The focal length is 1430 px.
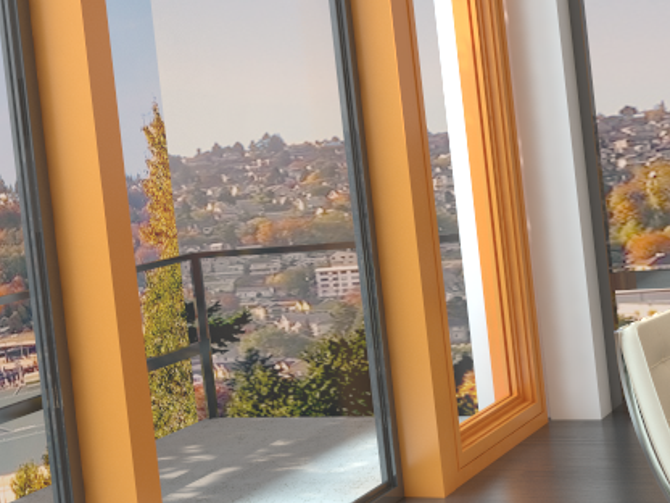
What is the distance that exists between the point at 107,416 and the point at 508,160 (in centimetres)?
314

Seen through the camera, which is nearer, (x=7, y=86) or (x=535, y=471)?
(x=7, y=86)

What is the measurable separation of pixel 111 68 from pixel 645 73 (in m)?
3.41

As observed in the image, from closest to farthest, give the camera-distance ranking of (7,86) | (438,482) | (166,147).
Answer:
(7,86)
(166,147)
(438,482)

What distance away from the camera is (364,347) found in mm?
5389

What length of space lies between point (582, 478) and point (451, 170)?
1.37 metres

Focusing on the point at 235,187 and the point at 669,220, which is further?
the point at 669,220

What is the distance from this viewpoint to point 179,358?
168 inches

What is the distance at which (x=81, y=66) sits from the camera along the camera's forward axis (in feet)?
11.9

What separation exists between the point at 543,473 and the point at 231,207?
1.89 meters

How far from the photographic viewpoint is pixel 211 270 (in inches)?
175

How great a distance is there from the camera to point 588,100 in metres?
6.56

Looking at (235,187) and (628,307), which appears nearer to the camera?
(235,187)

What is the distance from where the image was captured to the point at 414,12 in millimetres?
5792

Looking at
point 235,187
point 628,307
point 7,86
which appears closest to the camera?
point 7,86

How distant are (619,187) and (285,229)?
2.24m

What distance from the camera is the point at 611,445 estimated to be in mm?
6029

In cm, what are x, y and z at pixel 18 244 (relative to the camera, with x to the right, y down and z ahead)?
(-81, -2, 363)

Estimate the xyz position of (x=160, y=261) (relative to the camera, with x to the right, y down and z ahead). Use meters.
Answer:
(-0.52, 0.03, 4.20)

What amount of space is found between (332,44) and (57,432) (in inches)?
84.6

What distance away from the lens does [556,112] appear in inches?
254

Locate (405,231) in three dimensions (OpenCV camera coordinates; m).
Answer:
(0.26, -0.08, 5.42)

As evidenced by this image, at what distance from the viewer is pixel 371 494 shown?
17.5 ft
